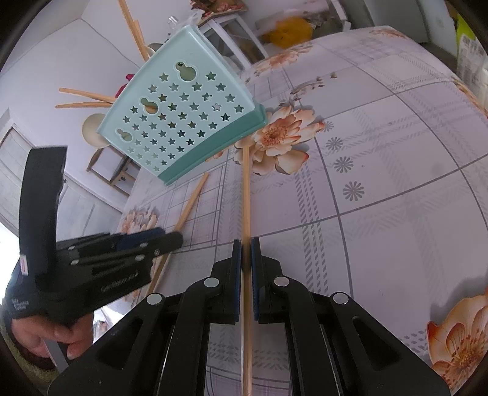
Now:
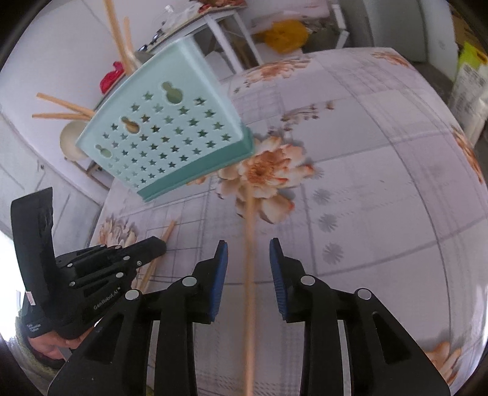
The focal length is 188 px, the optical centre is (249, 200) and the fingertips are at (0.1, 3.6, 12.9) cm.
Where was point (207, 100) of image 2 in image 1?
[217, 74]
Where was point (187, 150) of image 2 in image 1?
[204, 125]
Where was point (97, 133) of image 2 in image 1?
[118, 117]
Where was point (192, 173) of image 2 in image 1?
[210, 149]
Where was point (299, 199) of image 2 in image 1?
[312, 149]
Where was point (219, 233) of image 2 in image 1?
[237, 192]
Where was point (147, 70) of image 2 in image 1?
[161, 54]
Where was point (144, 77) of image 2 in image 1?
[159, 60]
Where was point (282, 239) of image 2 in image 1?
[300, 187]
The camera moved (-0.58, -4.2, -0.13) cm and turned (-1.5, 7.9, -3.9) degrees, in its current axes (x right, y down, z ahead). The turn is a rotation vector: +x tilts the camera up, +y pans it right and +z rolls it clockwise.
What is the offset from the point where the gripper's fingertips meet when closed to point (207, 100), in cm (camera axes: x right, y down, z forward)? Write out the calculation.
Same point in image 1: (217, 74)
Lens distortion: too large to triangulate
Depth: about 14.5 cm
Right of the camera: about -3.7 cm
Down from the camera: about -8.8 cm
Offset = (right, down, depth) - fingertips = (-3.7, -8.8, 14.5) - (0.1, 3.6, 12.9) = (-3.8, -12.4, 1.6) cm
Is that point where the fingertips would close? no
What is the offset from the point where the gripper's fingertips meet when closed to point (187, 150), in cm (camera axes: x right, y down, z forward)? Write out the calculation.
Same point in image 1: (204, 125)
Lens distortion: too large to triangulate
Depth: about 19.1 cm
Right of the camera: about -6.7 cm
Down from the camera: about -5.4 cm
Offset = (right, down, depth) - fingertips = (-6.7, -5.4, 19.1) - (0.1, 3.6, 12.9) = (-6.8, -9.0, 6.2) cm
Is that point where the fingertips would close? no
